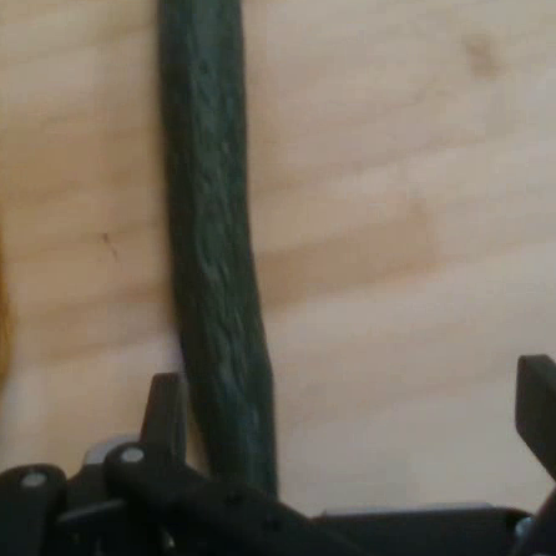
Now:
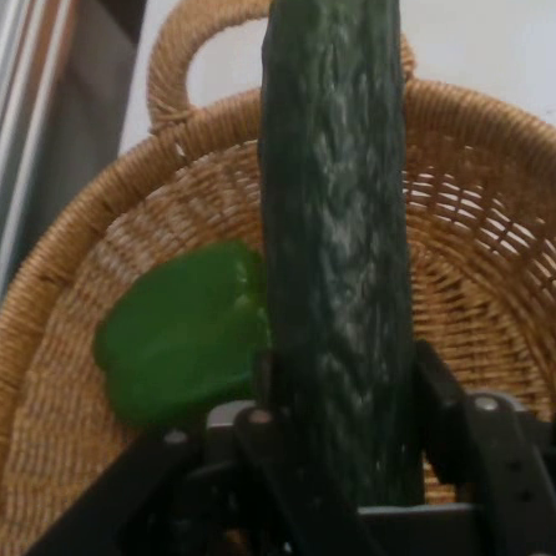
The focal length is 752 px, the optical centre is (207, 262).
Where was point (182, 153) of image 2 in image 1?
out of view
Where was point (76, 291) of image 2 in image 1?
out of view
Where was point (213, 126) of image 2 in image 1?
out of view
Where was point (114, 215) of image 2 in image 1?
out of view
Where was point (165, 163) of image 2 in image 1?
out of view
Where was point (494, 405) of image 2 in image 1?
on the gripper
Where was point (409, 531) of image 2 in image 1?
on the gripper
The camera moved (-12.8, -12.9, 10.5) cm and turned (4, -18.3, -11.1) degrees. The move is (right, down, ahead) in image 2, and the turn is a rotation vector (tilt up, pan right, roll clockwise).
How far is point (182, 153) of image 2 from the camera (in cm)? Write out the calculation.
Same point in image 1: out of view, so can't triangulate
Depth by eye ≈ 33.4 cm
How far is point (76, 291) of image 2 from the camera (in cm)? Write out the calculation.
Same point in image 1: out of view, so can't triangulate
Depth by eye ≈ 33.9 cm
